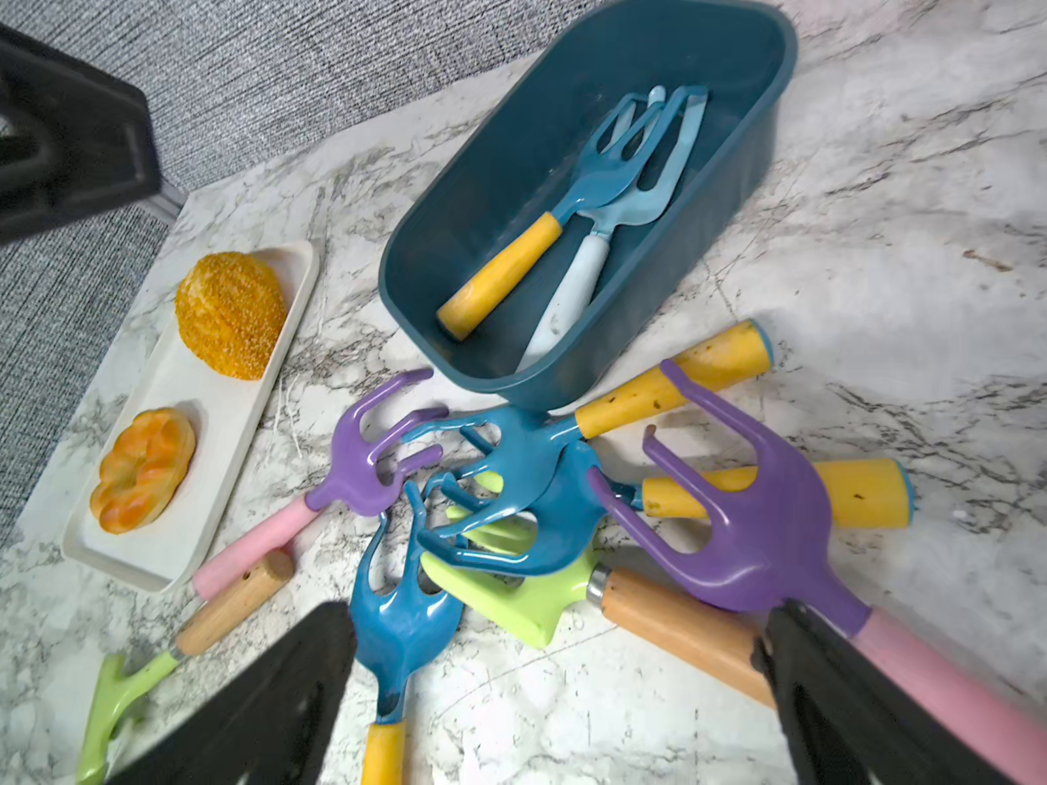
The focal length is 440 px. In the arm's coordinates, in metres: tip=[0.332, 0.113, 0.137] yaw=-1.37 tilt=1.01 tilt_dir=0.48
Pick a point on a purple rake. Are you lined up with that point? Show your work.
Purple rake: pixel (756, 518)
Where the gripper would land if lowered vertically: (663, 630)
Gap right in the image ≈ 0.043 m
Gap up in the image ≈ 0.037 m
Image right, in the arm's axes = (cos(yaw), sin(yaw)) = (cos(-1.37), sin(-1.37)) = (0.199, -0.980)
Image up, in the arm's axes = (-sin(yaw), cos(yaw)) = (0.980, 0.199)
Move = gap right · image right + gap up · image up = 0.043 · (0.199, -0.980) + 0.037 · (0.980, 0.199) = (0.045, -0.035) m
Target = tip + move = (0.332, 0.113) + (0.045, -0.035) = (0.377, 0.078) m
Length of the move = √(0.045² + (-0.035)²) = 0.057 m
Lined up (within 0.02 m)? 0.057 ≥ 0.02, so no
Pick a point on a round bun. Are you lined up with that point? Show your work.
Round bun: pixel (229, 312)
Where the gripper would land if lowered vertically: (663, 630)
Gap right in the image ≈ -0.344 m
Gap up in the image ≈ 0.224 m
Image right, in the arm's axes = (cos(yaw), sin(yaw)) = (cos(-1.37), sin(-1.37)) = (0.199, -0.980)
Image up, in the arm's axes = (-sin(yaw), cos(yaw)) = (0.980, 0.199)
Move = gap right · image right + gap up · image up = -0.344 · (0.199, -0.980) + 0.224 · (0.980, 0.199) = (0.151, 0.382) m
Target = tip + move = (0.332, 0.113) + (0.151, 0.382) = (0.483, 0.495) m
Length of the move = √(0.151² + 0.382²) = 0.411 m
Lined up (within 0.02 m)? 0.411 ≥ 0.02, so no
